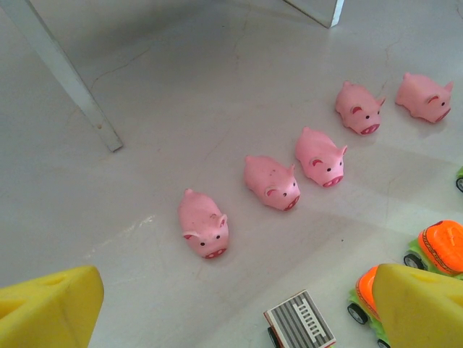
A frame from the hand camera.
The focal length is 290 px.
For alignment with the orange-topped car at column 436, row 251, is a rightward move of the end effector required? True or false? True
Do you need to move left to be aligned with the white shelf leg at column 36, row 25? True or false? True
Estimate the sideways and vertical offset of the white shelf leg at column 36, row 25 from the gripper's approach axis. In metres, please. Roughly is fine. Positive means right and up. [-0.11, 0.08]
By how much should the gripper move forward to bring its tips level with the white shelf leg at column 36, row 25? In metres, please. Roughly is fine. 0.11
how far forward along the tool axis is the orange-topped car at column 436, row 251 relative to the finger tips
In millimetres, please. 65
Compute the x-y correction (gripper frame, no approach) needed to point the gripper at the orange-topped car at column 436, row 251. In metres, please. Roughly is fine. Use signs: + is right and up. [0.12, -0.04]
